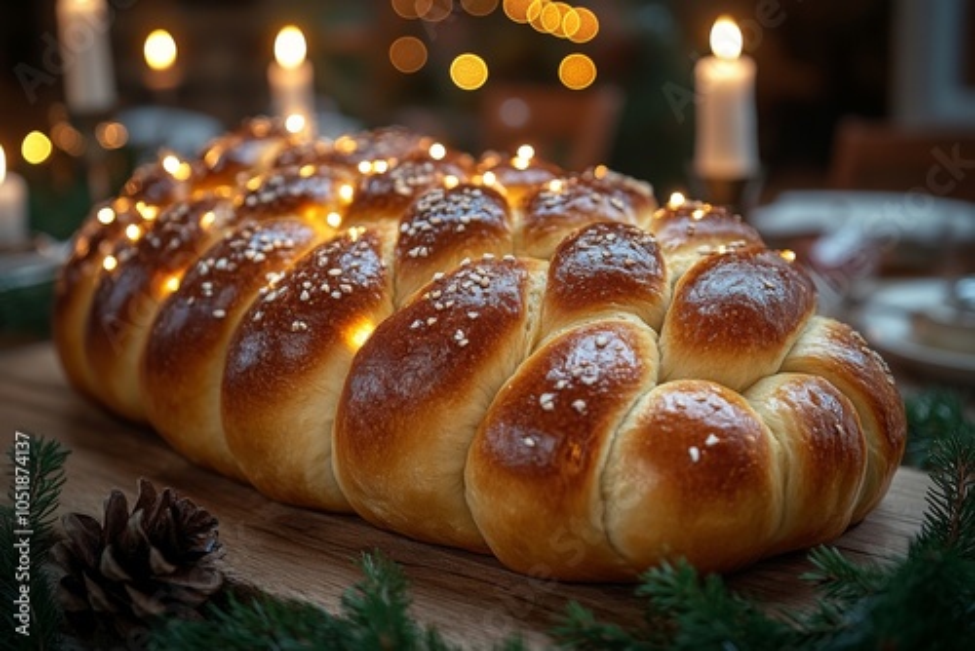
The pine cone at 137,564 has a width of 6.4 centimetres.
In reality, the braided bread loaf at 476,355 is 15.2 centimetres wide.
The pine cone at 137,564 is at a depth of 67.9 centimetres.
